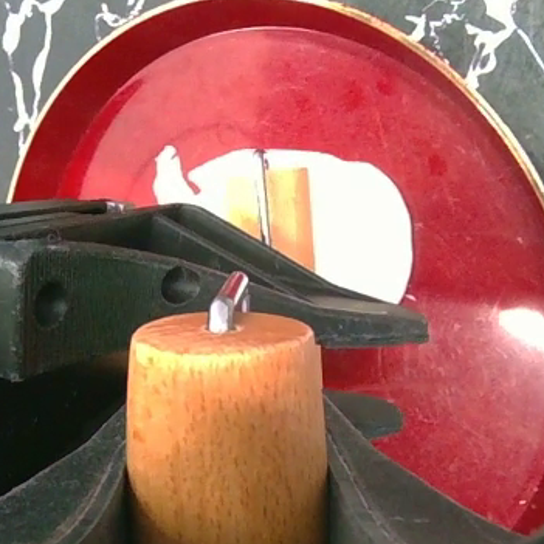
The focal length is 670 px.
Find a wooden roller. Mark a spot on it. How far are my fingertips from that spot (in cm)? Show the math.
Where the fingertips would meet: pixel (204, 399), depth ≈ 14.9 cm
Wooden roller: pixel (227, 417), depth ≈ 9.2 cm
Forward = object depth - fingertip depth = 9.2 - 14.9 = -5.7 cm
Right of the fingertips ≈ 0.6 cm
Down from the fingertips ≈ -0.4 cm
Distance = √(forward² + right² + down²) = √((-5.7)² + 0.6² + (-0.4)²) = 5.7 cm
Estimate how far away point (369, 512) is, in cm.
8.2
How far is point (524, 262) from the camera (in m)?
0.25
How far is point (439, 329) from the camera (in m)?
0.27
